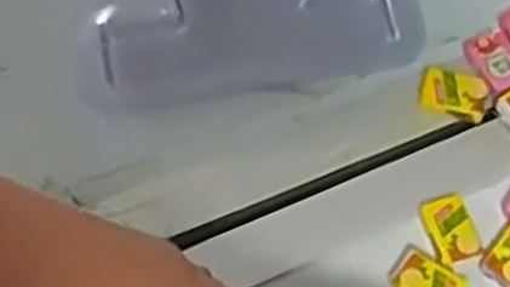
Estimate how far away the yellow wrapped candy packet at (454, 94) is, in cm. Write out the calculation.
Edges: (419, 84), (492, 104)
Real size ≈ 3.0 cm
Apparent size = √((492 − 419)² + (104 − 84)²) = 76 px
Focal length ≈ 970 px
Distance from the camera = focal length × real size ÷ apparent size = 970 × 3.0 ÷ 76 = 38.3 cm
